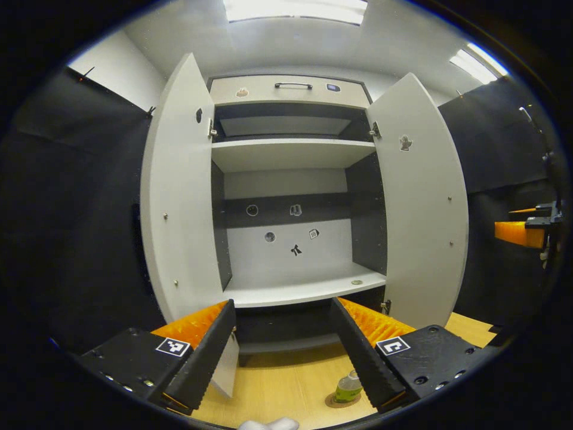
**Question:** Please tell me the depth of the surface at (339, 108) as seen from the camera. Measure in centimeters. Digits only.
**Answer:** 48.1

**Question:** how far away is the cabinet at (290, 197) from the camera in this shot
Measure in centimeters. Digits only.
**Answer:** 68.7

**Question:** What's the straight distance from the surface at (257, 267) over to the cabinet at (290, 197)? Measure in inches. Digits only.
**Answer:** 12.3

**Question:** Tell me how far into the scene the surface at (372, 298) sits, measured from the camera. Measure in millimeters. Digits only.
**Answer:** 542

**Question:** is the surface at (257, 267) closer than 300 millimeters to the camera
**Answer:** no

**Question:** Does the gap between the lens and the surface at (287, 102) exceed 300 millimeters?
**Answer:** yes

